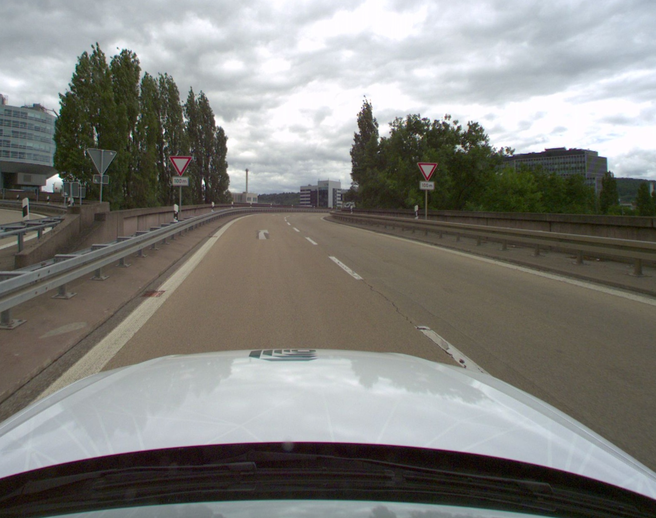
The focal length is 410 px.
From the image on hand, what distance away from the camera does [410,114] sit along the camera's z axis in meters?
28.5

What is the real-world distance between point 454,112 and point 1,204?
42897mm

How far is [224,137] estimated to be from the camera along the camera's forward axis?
187 ft

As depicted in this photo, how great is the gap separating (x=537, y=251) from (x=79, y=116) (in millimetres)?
33089

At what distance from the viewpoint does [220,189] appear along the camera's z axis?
56.3 m

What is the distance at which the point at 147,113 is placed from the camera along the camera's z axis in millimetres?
40590

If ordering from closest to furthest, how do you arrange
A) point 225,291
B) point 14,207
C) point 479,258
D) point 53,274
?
point 53,274, point 225,291, point 479,258, point 14,207

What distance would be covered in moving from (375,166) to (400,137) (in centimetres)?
315

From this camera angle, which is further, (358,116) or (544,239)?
(358,116)

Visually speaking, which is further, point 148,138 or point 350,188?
point 350,188

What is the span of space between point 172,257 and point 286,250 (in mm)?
3344

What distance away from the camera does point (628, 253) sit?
8.03 metres

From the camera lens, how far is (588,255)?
10.7m

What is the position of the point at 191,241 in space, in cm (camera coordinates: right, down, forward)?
(-456, -56, 1316)

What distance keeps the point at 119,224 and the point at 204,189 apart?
4862cm

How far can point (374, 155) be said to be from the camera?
99.7ft

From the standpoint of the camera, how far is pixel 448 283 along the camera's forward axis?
7.65 metres

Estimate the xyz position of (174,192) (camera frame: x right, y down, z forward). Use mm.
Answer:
(-18815, -7847, 47443)

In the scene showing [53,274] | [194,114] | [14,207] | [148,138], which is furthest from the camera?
[194,114]

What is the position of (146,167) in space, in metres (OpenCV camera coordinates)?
(-19.43, -9.49, 40.52)

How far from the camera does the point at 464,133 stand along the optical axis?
30107mm

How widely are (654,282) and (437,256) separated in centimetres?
449

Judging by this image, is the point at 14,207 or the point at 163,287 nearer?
the point at 163,287
